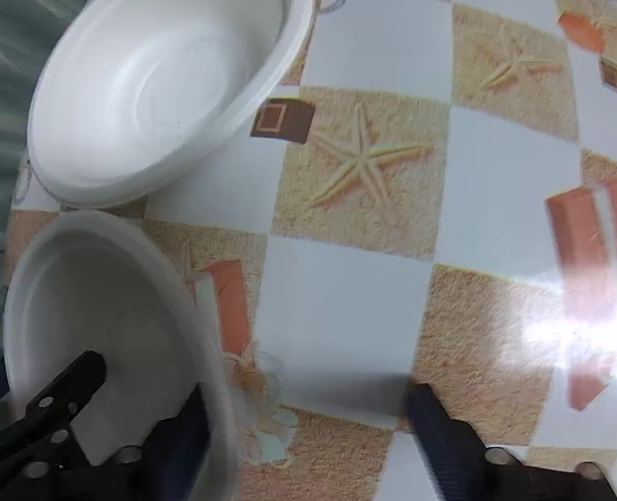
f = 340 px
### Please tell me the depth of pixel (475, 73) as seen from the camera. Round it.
I'd estimate 12 cm.

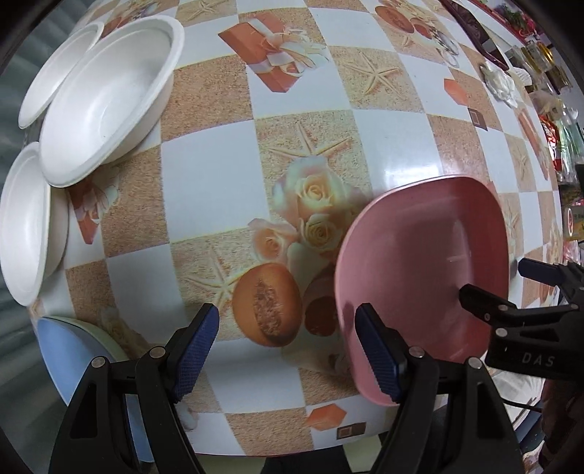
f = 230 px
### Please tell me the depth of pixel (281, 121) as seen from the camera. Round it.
I'd estimate 15 cm.

